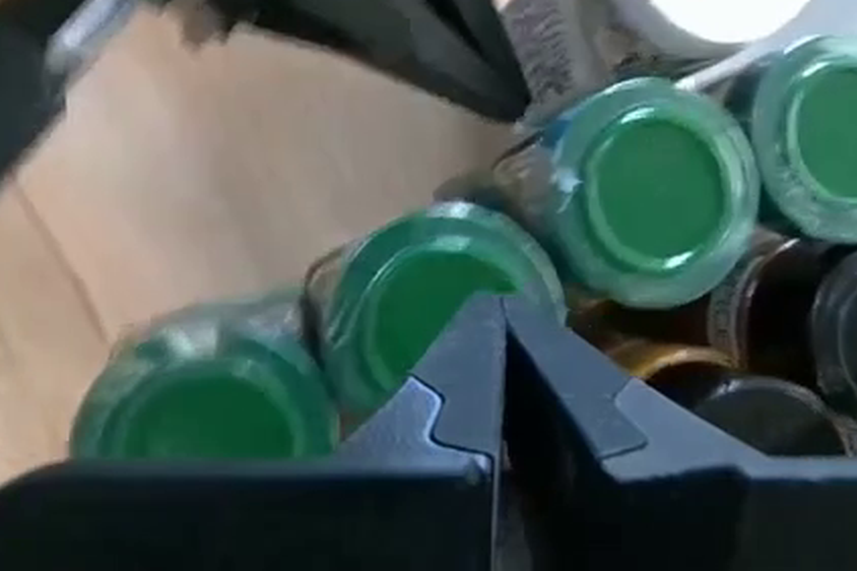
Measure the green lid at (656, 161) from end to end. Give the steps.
True size ≈ 4.5 cm
Edge pixels: (638, 306), (667, 82)
Size in the image = √((667 - 638)² + (306 - 82)²) = 226 px
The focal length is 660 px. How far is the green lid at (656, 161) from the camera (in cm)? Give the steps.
Depth = focal length · true size / size in the image = 660 · 4.5 / 226 = 13.1 cm
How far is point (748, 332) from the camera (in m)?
0.15
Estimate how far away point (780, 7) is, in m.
0.14
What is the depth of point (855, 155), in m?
0.14
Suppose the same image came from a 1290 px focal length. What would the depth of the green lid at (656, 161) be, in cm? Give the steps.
Depth = focal length · true size / size in the image = 1290 · 4.5 / 226 = 25.7 cm
